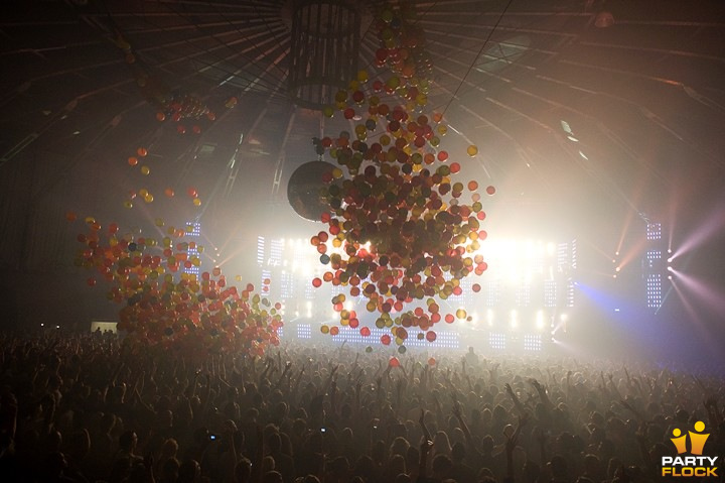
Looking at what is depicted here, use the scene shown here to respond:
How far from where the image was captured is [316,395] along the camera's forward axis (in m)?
4.99

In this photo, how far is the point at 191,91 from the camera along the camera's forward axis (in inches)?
340

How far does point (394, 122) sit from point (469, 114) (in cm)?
362

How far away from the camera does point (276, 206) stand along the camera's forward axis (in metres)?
17.9

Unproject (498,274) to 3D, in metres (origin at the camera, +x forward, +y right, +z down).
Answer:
(19.16, 5.99, 1.46)

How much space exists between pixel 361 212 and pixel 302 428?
11.1 ft

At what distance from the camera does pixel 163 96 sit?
7133 mm

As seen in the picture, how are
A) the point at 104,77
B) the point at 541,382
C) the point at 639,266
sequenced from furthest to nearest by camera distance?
the point at 639,266, the point at 104,77, the point at 541,382

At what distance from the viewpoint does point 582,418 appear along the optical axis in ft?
16.2

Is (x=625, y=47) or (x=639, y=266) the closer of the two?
(x=625, y=47)

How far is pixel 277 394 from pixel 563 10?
599 cm

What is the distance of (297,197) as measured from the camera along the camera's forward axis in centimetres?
709

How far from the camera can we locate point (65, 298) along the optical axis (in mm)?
13328

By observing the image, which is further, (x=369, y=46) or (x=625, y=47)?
(x=369, y=46)

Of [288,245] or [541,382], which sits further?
[288,245]

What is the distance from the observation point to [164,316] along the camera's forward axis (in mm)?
8953

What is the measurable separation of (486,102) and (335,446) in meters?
7.23

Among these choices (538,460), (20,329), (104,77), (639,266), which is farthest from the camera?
(639,266)

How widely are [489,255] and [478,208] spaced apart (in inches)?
496

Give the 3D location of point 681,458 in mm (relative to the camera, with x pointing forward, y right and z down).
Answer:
(3562, 2600, 1766)

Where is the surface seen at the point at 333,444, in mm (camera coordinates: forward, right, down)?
(3725, -245, 1727)

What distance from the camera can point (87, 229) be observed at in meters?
13.8

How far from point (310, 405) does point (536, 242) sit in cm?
1605
